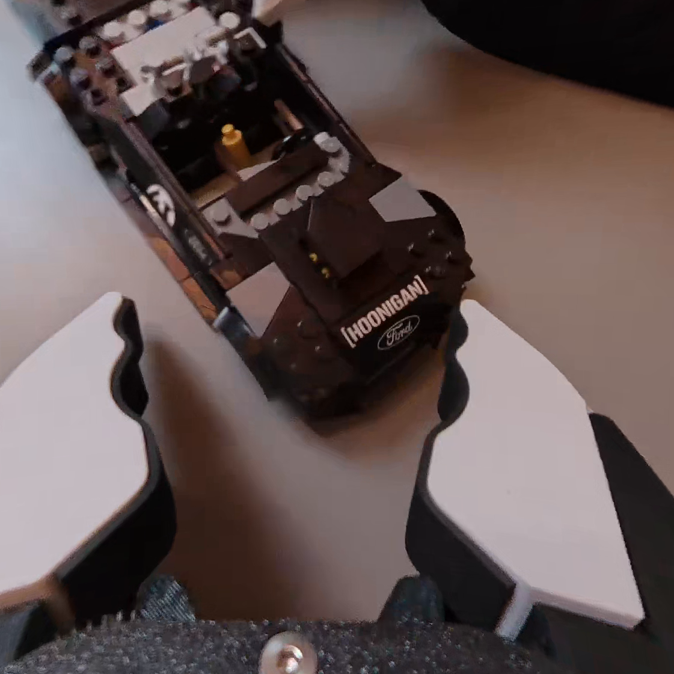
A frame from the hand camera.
Prompt: Do you think the point at (x=608, y=214) or the point at (x=27, y=157) is closer to the camera?
Response: the point at (x=27, y=157)

Prompt: Do you think the point at (x=510, y=311) or the point at (x=570, y=587) is closer to the camera?
Response: the point at (x=570, y=587)

Prompt: Do you think the point at (x=147, y=441) or the point at (x=292, y=175) is closer to the camera?
Response: the point at (x=147, y=441)

Prompt: For this image, determine the depth of the point at (x=498, y=14). Give it in centimetres. No need to be exact.
Response: roughly 18 centimeters

